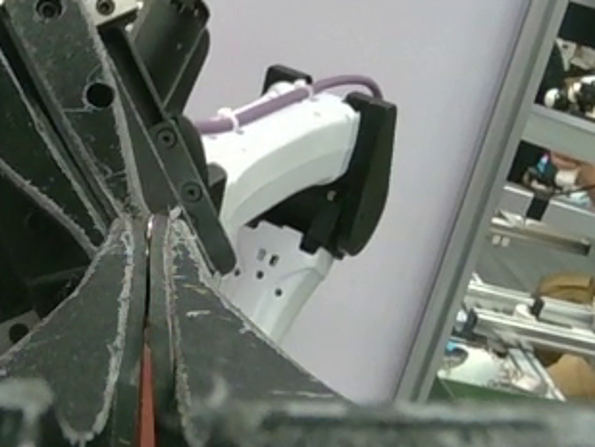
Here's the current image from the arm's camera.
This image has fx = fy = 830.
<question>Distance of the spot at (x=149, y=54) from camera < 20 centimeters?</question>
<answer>no</answer>
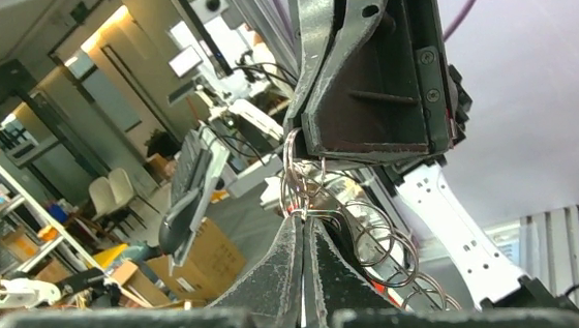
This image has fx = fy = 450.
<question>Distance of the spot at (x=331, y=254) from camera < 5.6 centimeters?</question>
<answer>no</answer>
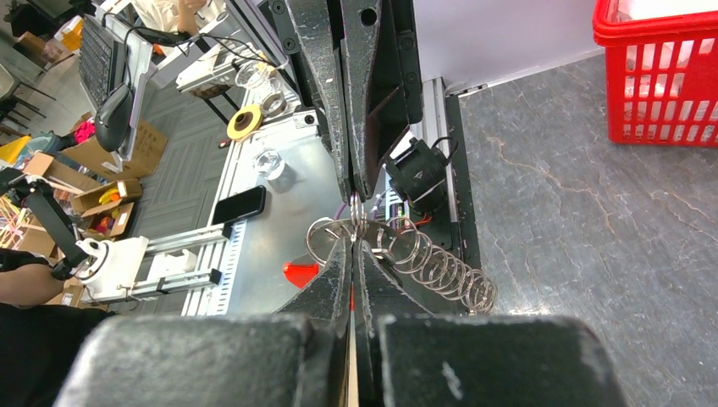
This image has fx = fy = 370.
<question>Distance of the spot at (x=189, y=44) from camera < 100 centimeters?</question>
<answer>yes</answer>
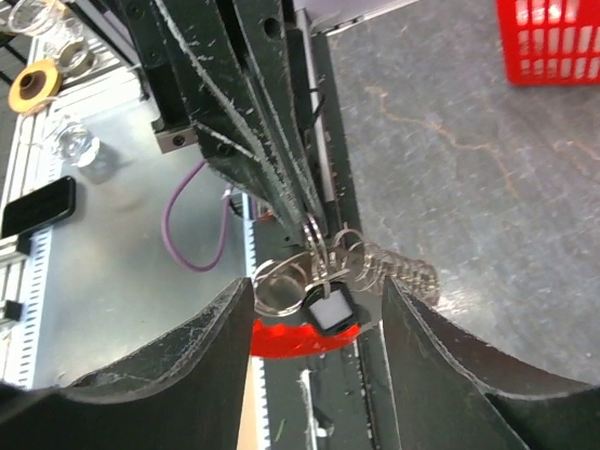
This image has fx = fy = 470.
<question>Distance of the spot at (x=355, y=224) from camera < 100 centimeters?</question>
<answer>yes</answer>
